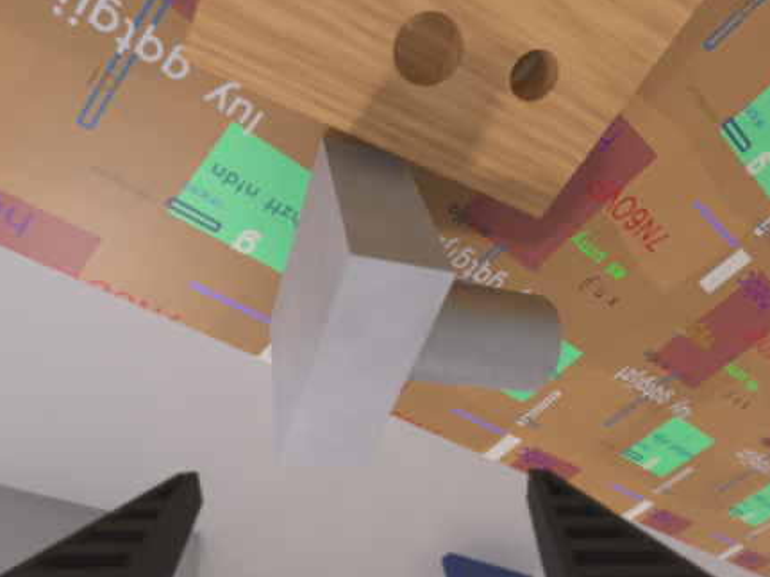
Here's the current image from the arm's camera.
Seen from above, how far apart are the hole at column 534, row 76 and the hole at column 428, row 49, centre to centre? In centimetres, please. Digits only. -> 3.6
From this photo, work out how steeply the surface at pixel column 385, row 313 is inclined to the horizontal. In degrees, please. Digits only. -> 0
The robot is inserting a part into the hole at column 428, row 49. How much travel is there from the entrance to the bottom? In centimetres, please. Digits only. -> 1.0
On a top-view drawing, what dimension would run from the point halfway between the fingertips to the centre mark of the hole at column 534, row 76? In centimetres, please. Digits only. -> 8.2
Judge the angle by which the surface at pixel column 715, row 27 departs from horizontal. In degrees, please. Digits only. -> 0
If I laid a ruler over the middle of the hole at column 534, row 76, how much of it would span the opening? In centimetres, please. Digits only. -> 1.6
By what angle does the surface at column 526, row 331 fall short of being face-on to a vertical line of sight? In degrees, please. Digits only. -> 50
